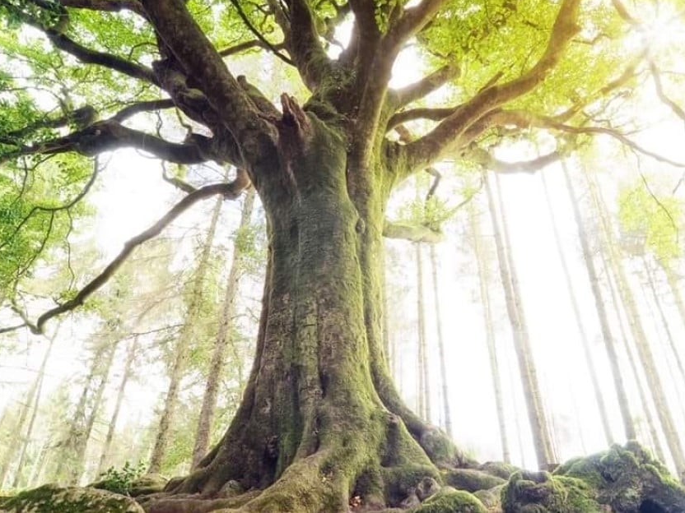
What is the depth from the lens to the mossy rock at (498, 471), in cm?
386.1
